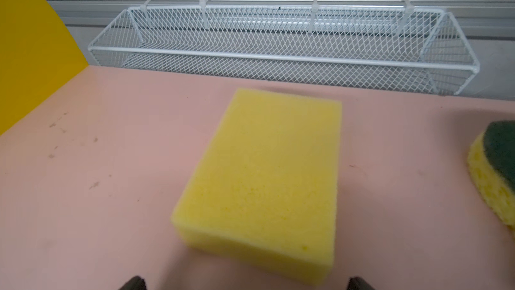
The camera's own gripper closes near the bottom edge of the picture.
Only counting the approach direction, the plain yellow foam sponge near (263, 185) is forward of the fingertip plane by 2.2 centimetres.
